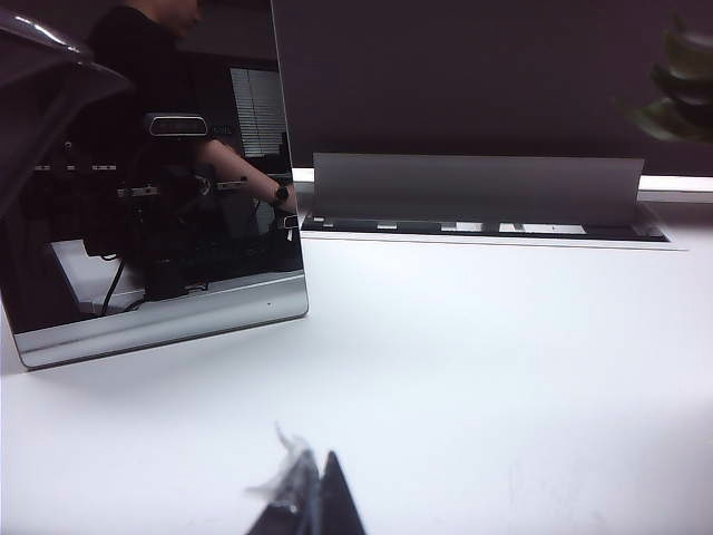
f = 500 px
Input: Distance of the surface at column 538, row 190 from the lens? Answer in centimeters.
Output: Approximately 55.9 centimeters.
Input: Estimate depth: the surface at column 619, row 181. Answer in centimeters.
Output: Approximately 54.7 centimeters.
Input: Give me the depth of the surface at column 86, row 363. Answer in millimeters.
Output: Approximately 351 millimeters.
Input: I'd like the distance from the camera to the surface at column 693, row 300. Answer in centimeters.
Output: Approximately 41.4 centimeters.
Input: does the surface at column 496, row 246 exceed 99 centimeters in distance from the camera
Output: No.
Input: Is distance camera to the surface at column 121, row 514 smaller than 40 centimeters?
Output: Yes.
